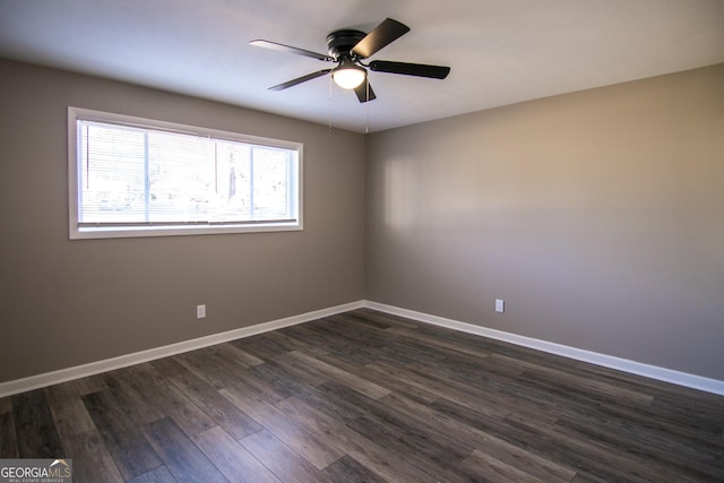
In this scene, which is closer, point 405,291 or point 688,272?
point 688,272

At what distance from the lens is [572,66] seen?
273cm

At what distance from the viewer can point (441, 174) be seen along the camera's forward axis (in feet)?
14.2

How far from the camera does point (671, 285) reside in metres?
2.93

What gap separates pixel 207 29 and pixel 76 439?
2.52 metres

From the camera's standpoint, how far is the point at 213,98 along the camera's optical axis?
3570 mm

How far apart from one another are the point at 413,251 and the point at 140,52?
3.35 metres

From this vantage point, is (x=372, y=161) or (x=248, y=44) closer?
(x=248, y=44)

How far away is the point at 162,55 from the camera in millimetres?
2562

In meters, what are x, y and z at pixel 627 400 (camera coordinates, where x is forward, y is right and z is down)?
(2.67, 1.90, 1.14)

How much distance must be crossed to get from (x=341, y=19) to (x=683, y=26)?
198 centimetres

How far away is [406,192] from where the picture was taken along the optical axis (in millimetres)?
4688

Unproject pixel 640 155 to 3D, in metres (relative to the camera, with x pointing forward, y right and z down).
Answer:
(3.02, 2.27, -0.70)

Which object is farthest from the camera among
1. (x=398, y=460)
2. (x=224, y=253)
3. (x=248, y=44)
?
(x=224, y=253)

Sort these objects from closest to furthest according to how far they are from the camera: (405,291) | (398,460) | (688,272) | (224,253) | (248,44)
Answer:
(398,460) < (248,44) < (688,272) < (224,253) < (405,291)

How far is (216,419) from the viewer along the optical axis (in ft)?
7.90

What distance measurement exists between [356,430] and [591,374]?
2090 millimetres

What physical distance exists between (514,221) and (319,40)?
100 inches

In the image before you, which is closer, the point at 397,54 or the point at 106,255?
the point at 397,54

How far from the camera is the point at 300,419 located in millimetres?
2420

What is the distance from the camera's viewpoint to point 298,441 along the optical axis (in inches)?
85.9

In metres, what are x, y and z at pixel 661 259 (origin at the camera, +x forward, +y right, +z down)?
(2.97, 2.39, 0.14)

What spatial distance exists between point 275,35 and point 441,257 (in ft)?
9.66
